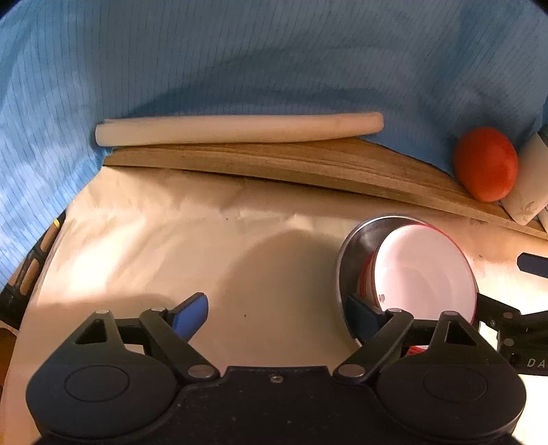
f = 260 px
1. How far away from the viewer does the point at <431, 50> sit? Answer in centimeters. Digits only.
14.7
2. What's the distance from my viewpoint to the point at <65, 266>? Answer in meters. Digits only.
0.154
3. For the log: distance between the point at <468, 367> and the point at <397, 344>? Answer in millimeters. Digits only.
27
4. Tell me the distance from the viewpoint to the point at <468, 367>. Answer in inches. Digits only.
2.0
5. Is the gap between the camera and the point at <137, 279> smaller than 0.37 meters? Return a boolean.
true
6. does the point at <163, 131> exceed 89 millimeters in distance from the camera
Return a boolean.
true
